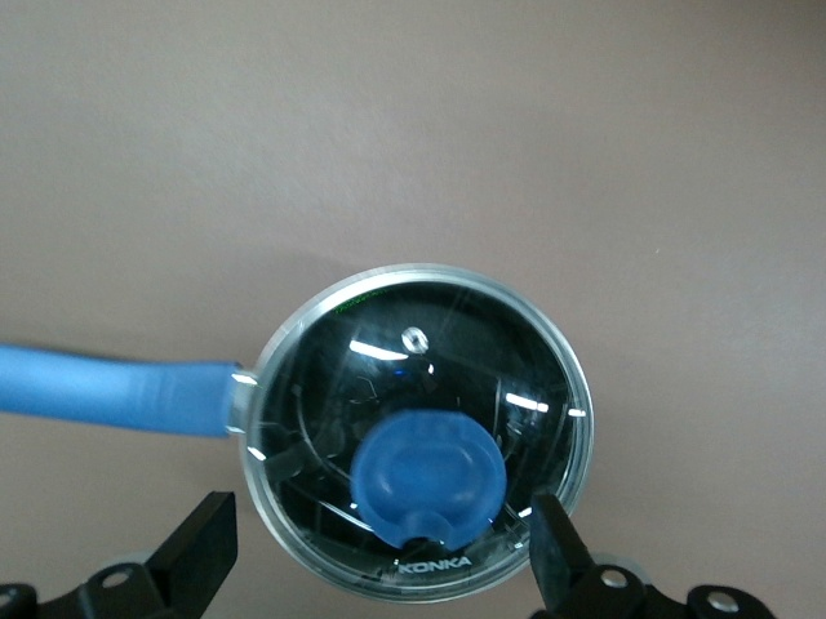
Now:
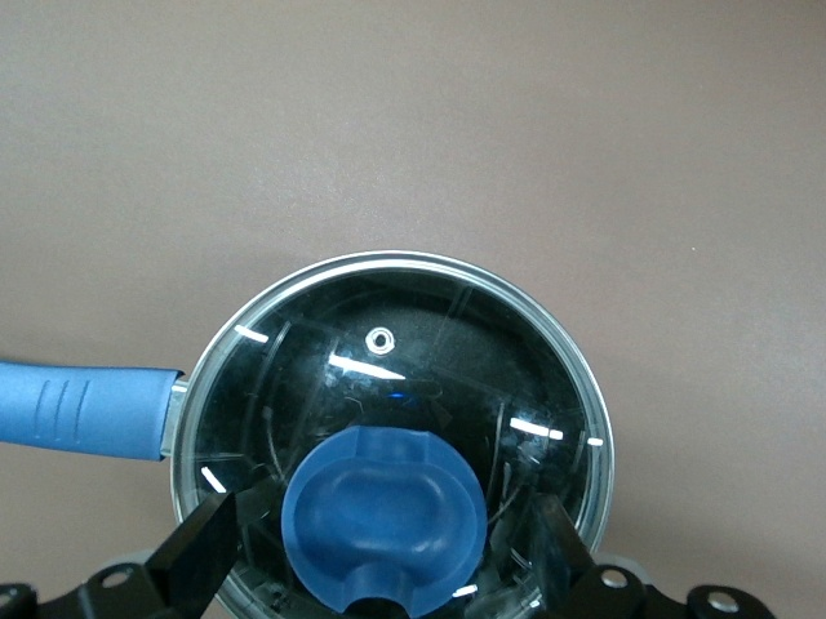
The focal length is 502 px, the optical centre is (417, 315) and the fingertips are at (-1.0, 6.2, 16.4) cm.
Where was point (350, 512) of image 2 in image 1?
[403, 475]
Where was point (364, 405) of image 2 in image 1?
[402, 389]
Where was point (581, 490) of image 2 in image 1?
[565, 452]
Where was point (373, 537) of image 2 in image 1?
[420, 492]
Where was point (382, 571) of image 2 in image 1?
[427, 517]
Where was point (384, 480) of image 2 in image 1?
[428, 451]
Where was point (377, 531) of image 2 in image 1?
[422, 488]
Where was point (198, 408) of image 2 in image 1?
[263, 394]
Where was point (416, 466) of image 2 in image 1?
[452, 440]
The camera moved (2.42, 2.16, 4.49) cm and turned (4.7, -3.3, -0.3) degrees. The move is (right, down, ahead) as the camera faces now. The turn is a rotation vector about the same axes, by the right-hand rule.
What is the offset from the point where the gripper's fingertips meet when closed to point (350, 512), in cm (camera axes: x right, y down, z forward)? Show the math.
Same point in image 1: (403, 475)
Lens distortion: small
Without the rotation = (403, 475) rotated by (-4.7, 3.3, 0.3) degrees = (431, 522)
Shift in x = 431 - 350 = 81 px
Pixels from centre = 431 - 417 = 14 px
Depth = (focal length * move right - pixels from centre * move ahead) / shift = (502 * 2.42 - 14 * 4.49) / 81 = (1214.84 - 62.86) / 81 = 1151.98 / 81 = 14.2 cm
Right of the camera = (x - centre x) * depth / focal length = (350 - 417) * 14.2 / 502 = -1.9 cm
Down from the camera = (y - centre y) * depth / focal length = (512 - 315) * 14.2 / 502 = 5.6 cm
Offset = (right, down, depth) - fingertips = (-1.9, 5.6, 14.2) - (-1.0, 6.2, 16.4) = (-0.9, -0.6, -2.2) cm
Is that point where the fingertips would close? yes
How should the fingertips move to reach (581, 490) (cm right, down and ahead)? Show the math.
Same point in image 1: (565, 452)
Lens distortion: small
Without the rotation = (565, 452) rotated by (-4.7, 3.3, 0.3) degrees = (601, 501)
Shift in x = 601 - 581 = 20 px
Pixels from centre = 601 - 417 = 184 px
Depth = (focal length * move right - pixels from centre * move ahead) / shift = (502 * 2.42 - 184 * 4.49) / 20 = (1214.84 - 826.16) / 20 = 388.68 / 20 = 19.4 cm
Right of the camera = (x - centre x) * depth / focal length = (581 - 417) * 19.4 / 502 = 6.3 cm
Down from the camera = (y - centre y) * depth / focal length = (490 - 315) * 19.4 / 502 = 6.8 cm
Offset = (right, down, depth) - fingertips = (6.3, 6.8, 19.4) - (-1.0, 6.2, 16.4) = (7.3, 0.6, 3.0) cm
Is that point where the fingertips would close? no
